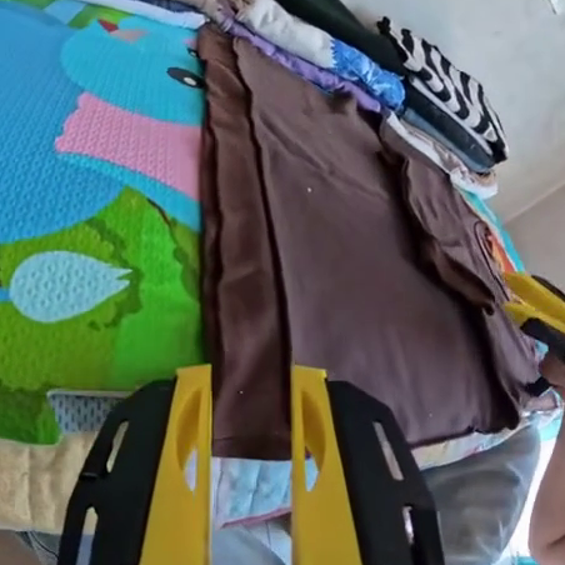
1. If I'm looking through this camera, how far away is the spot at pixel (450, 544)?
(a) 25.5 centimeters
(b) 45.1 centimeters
(b) 45.1 centimeters
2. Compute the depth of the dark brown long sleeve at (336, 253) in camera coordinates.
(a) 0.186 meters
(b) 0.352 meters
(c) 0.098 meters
(b) 0.352 meters
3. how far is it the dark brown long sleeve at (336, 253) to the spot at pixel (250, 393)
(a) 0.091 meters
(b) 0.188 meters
(b) 0.188 meters
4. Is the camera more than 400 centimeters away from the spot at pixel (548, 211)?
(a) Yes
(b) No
(b) No
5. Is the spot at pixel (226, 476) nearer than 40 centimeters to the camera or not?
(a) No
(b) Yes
(b) Yes
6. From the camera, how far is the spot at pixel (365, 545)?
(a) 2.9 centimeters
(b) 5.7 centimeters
(b) 5.7 centimeters
